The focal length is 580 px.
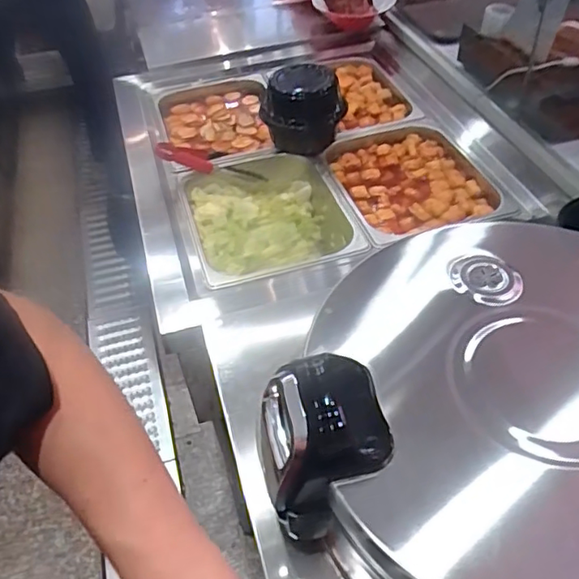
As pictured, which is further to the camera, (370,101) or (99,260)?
(99,260)

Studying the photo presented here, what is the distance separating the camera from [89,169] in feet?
6.828

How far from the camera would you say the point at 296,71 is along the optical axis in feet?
3.708

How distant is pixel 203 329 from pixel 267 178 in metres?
0.421

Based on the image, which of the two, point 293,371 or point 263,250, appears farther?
point 263,250

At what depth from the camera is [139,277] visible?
1918 millimetres

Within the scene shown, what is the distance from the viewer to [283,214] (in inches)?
44.58

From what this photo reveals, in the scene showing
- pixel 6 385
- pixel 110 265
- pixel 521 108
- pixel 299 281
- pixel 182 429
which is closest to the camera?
pixel 6 385

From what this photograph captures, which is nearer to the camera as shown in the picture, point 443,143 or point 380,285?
point 380,285

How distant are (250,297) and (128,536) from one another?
1.756ft

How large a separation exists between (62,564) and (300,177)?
102.8 cm

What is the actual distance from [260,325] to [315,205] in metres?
0.364

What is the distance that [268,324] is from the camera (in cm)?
85.3

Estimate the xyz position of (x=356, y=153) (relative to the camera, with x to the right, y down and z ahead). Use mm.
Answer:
(130, -264, 1127)

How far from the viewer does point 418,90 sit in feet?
5.161

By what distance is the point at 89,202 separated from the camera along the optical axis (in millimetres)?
2089

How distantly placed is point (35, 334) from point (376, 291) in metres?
0.497

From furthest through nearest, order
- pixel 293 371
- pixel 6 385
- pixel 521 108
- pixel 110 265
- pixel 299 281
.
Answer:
pixel 110 265, pixel 521 108, pixel 299 281, pixel 293 371, pixel 6 385

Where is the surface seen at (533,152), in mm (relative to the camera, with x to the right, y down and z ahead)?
(452, -254, 1073)

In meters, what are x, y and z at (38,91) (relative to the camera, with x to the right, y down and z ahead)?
(-0.976, -0.771, 2.256)

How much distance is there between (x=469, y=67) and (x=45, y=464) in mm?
1242

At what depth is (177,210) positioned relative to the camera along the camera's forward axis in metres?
1.066

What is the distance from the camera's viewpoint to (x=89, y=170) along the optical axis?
2081 mm
